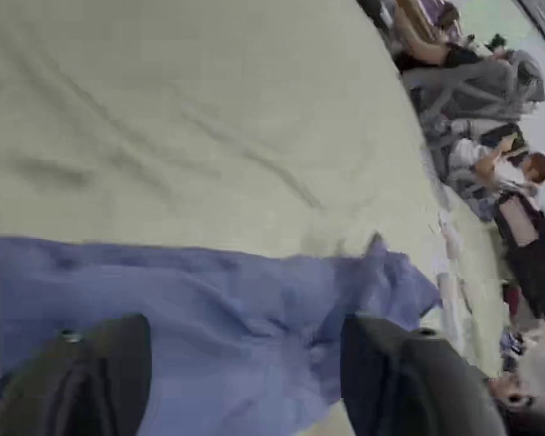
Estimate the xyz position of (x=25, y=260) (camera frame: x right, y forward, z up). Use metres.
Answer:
(-0.111, 0.135, -0.024)

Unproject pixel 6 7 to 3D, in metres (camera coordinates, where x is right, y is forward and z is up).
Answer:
(-0.155, 0.140, 0.118)

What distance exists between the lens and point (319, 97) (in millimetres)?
460

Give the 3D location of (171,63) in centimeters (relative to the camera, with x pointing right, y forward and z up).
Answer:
(-7.7, 24.5, 11.7)

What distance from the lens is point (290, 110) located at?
1.231ft

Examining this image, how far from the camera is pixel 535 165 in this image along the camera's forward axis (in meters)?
1.843

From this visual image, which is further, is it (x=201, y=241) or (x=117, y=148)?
(x=201, y=241)

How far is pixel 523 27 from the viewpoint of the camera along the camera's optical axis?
357.3 cm

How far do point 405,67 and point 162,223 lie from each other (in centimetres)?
165.9

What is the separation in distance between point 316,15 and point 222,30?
0.377m

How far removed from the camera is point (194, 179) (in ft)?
0.772

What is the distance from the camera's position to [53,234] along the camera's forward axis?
5.98 inches

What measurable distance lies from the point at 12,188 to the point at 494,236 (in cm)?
383.6

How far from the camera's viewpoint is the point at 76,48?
0.179m

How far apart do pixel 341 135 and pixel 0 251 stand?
433 millimetres

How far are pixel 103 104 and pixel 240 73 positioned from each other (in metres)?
0.165

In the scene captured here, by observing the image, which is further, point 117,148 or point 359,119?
point 359,119

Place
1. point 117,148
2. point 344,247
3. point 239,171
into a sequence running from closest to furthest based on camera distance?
point 117,148
point 239,171
point 344,247

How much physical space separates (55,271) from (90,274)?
0.018 meters

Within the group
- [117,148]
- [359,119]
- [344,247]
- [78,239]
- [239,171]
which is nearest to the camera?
[78,239]

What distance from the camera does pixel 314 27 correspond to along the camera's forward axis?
1.846 ft

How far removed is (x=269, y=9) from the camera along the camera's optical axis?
1.412ft

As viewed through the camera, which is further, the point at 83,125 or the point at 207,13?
the point at 207,13
